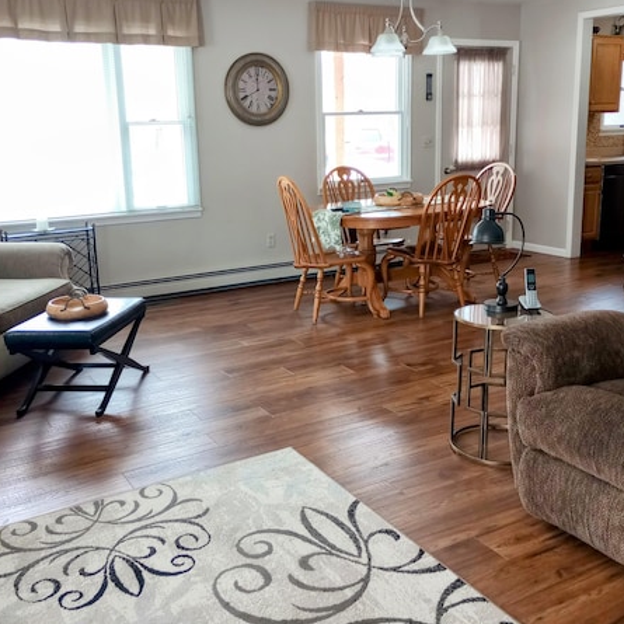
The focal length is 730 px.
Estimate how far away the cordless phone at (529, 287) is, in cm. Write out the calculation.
Opposite edges: (525, 268), (532, 311)
Physical size across the view ≈ 16.9 cm
Size in the image = √((532 - 525)² + (311 - 268)²) = 44 px
Depth = focal length × physical size / size in the image = 730 × 16.9 / 44 = 280.4 cm
